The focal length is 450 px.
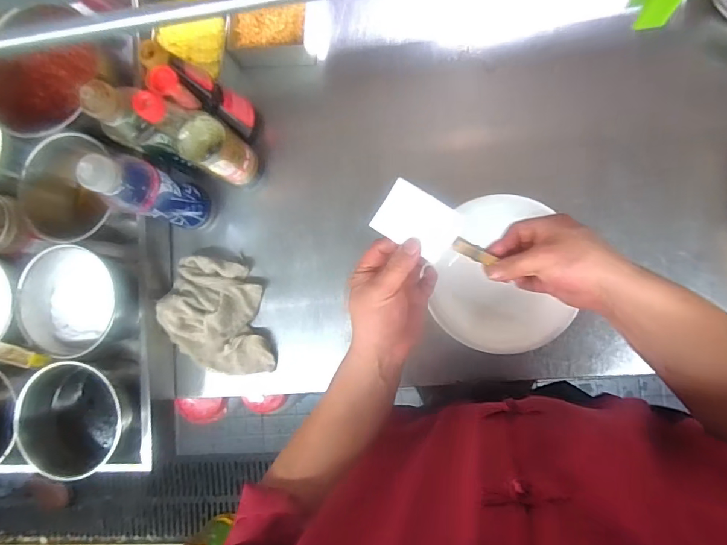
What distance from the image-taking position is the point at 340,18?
0.70 meters

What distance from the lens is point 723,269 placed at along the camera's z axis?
2.042 feet

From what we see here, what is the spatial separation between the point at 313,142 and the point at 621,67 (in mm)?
464

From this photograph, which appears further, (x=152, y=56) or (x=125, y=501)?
(x=125, y=501)

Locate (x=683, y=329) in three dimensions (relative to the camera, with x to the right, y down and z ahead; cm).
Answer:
(25.6, 4.6, 35.2)

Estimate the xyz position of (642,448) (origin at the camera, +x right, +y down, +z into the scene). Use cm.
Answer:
(19.4, 12.3, 30.7)

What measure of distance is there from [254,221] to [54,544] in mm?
1703

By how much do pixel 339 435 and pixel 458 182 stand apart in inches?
16.53

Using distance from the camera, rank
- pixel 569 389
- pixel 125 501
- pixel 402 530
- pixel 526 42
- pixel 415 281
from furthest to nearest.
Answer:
1. pixel 125 501
2. pixel 569 389
3. pixel 526 42
4. pixel 415 281
5. pixel 402 530

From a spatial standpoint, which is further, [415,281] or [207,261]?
[207,261]

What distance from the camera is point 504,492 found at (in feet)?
0.98

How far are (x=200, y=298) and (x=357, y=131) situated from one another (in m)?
0.35

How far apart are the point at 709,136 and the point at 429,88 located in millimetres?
402

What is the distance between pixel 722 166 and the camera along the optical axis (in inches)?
24.20

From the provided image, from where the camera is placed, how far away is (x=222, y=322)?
69.7 cm

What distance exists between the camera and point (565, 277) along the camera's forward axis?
404mm

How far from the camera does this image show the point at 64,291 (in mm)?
721

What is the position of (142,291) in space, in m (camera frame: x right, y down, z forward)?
(-0.325, 0.028, 0.679)

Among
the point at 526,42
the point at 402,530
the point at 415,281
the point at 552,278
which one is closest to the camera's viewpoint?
the point at 402,530

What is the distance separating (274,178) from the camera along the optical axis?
28.68 inches

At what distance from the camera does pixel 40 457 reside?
0.67 metres

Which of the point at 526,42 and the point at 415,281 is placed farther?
the point at 526,42

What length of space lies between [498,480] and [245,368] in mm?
477
